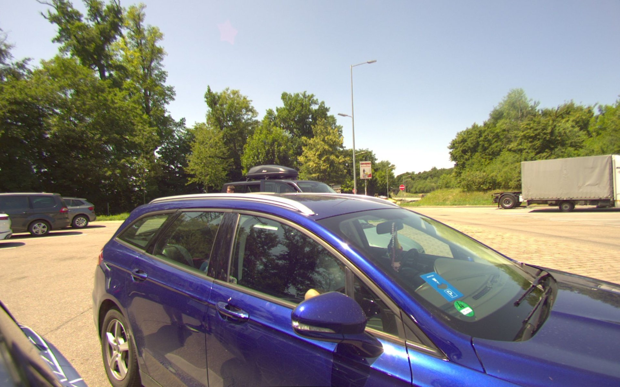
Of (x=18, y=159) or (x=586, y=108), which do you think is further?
(x=586, y=108)

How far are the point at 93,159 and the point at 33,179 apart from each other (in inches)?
229

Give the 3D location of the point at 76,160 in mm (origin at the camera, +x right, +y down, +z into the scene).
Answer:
(-19333, -2667, 27253)

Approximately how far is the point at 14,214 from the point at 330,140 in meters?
18.4

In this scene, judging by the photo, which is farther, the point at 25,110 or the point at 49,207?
the point at 25,110

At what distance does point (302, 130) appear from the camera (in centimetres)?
7162

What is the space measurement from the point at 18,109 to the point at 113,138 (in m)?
5.84

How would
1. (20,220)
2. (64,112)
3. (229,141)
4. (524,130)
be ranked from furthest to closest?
(229,141), (524,130), (64,112), (20,220)

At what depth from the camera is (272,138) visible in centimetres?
3540

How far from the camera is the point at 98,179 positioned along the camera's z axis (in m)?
26.5

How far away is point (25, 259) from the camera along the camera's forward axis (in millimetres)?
7946

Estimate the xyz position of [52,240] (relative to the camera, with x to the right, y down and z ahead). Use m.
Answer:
(-9.36, 1.72, 11.94)

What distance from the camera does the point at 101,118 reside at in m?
28.9

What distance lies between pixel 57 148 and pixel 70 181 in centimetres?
390

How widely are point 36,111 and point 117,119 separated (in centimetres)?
586

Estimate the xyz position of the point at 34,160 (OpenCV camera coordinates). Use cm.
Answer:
(-1941, -222, 2310)

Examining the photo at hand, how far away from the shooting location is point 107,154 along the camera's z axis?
91.8 feet

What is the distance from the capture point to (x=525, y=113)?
41.8m

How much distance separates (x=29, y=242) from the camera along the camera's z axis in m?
11.2

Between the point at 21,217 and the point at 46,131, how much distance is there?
1872 centimetres

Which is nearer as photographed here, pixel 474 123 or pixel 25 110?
pixel 25 110

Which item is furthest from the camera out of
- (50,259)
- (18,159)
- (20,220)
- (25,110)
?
(25,110)

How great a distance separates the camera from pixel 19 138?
20852 mm
